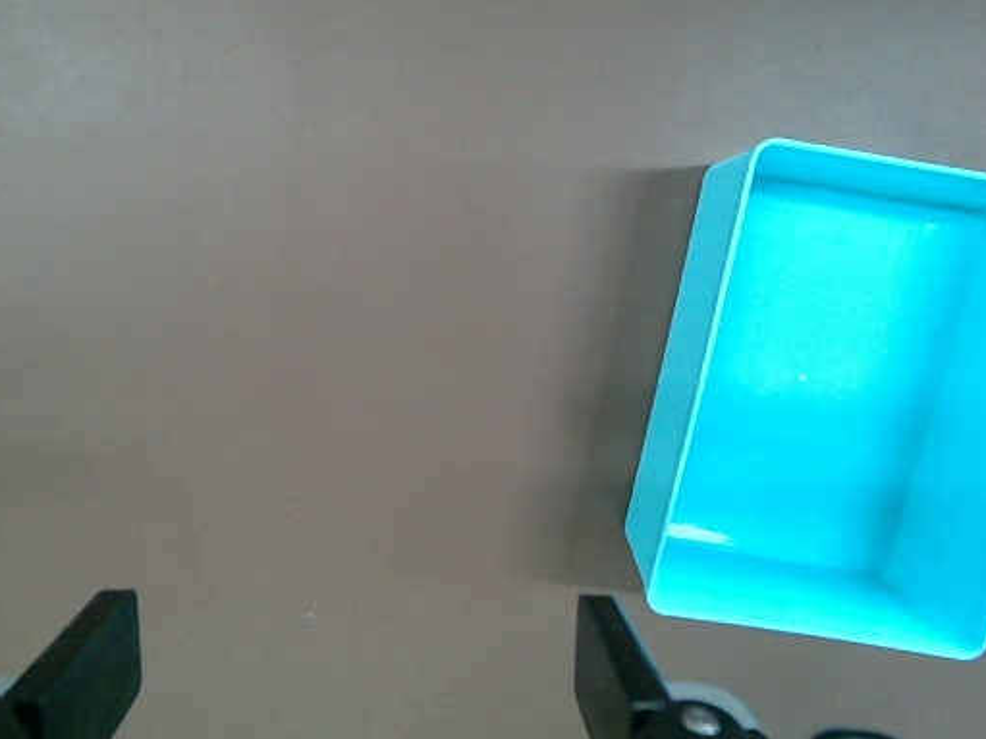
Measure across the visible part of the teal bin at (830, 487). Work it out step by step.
Real span ≈ 31.9 cm
Edge pixels: (807, 634), (887, 156)
Apparent span = sqrt((887 - 807)^2 + (634 - 156)^2) = 485 px
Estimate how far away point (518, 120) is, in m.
0.546
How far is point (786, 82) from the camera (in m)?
0.539
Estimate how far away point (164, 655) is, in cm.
62.7
